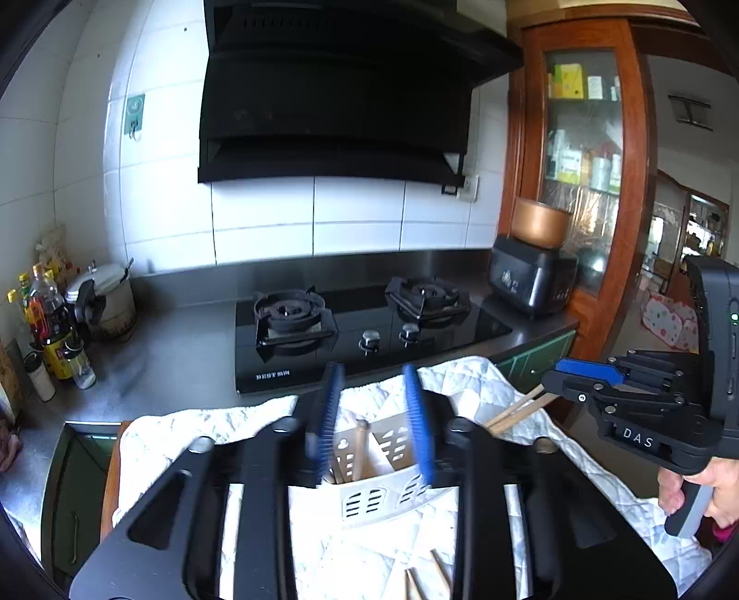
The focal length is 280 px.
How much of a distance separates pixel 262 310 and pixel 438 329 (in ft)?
1.546

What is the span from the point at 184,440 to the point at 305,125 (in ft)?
2.581

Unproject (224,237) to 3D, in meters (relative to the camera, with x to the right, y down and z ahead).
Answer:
(-0.462, -0.190, 0.791)

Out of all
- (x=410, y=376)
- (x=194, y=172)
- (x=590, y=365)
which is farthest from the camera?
(x=194, y=172)

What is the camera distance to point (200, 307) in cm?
77.8

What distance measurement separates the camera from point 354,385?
1.788 feet

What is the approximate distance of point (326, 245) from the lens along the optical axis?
3.098 ft

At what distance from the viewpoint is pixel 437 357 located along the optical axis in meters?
0.647

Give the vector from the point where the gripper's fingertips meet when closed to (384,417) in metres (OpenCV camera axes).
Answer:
(0.013, 0.085, 0.139)

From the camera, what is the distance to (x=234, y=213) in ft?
2.542

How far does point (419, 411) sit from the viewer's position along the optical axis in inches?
3.43

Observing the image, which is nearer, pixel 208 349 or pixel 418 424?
pixel 418 424

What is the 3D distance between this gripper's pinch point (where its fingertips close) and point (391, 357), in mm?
519

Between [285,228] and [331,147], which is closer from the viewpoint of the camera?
[331,147]

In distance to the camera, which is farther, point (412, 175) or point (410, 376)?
point (412, 175)

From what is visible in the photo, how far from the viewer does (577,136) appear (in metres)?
0.786

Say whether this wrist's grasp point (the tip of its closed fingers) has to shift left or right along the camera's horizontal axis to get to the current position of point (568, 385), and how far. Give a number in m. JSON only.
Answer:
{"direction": "right", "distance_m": 0.136}

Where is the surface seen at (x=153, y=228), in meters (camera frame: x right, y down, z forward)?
(-0.681, -0.219, 0.673)

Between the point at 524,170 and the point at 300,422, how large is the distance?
51.98 inches

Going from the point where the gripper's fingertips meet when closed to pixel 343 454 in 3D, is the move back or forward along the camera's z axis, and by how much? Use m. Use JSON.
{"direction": "forward", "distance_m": 0.133}

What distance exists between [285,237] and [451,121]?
69.7cm

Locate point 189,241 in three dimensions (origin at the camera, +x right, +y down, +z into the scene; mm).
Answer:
(-571, -179, 744)

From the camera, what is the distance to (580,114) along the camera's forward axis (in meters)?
0.728

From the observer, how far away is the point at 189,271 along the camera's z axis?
0.753 m

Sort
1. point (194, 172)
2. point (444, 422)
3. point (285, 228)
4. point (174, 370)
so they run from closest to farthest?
1. point (444, 422)
2. point (174, 370)
3. point (194, 172)
4. point (285, 228)

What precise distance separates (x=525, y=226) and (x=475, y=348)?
46.7 centimetres

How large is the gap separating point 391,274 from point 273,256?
1.416 feet
